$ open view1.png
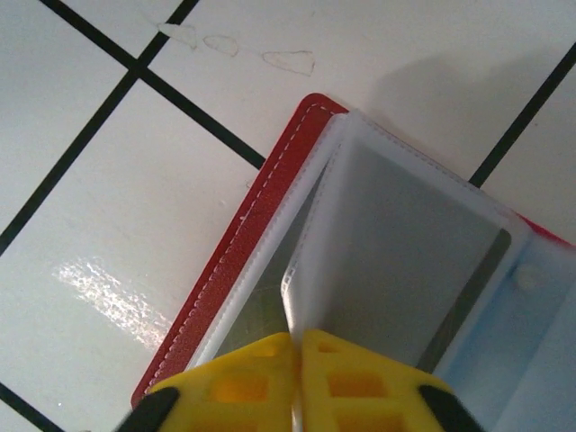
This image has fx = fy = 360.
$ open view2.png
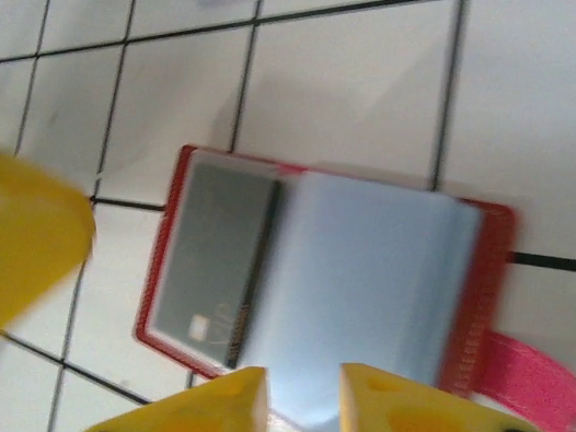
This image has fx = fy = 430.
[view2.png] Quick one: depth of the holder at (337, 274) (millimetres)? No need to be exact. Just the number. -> 167
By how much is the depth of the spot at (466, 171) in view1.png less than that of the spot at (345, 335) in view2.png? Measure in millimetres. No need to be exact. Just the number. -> 57
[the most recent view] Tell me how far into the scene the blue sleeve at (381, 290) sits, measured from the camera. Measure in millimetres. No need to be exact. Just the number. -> 157
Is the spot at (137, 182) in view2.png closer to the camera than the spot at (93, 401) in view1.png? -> No.
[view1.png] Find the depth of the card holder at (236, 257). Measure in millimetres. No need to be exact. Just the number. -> 102
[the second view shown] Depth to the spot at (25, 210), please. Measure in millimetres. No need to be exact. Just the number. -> 95
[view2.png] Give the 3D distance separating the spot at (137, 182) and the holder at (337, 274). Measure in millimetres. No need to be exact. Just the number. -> 137
